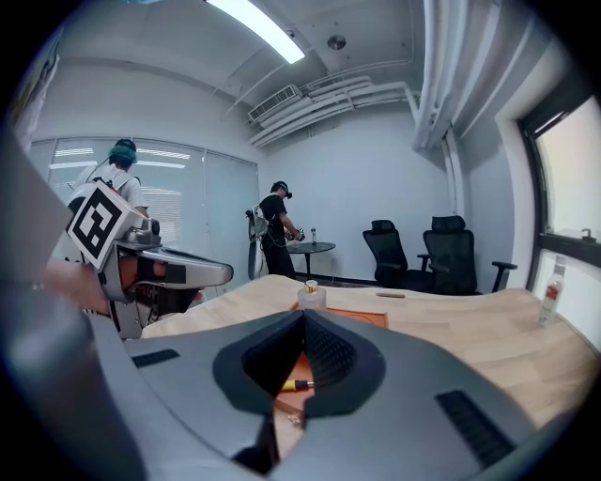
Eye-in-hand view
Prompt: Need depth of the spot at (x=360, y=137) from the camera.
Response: Approximately 1.77 m.

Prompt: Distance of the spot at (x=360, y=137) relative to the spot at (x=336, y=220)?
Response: Roughly 1.34 m in a straight line.

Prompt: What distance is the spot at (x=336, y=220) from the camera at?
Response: Somewhere near 2.15 m.

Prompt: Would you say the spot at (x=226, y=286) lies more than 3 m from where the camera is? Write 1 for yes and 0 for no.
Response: 0

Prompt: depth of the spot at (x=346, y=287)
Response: It's 2.08 m away.

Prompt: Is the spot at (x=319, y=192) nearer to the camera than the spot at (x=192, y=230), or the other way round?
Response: Going with the spot at (x=192, y=230).

